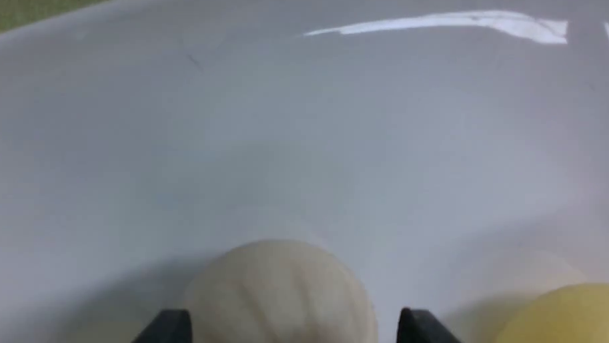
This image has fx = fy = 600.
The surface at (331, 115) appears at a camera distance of 15.9 centimeters.
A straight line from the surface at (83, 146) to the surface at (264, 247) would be 5.2 centimeters long.
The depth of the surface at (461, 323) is 17.5 centimeters.
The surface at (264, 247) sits 13.7 centimeters from the camera.
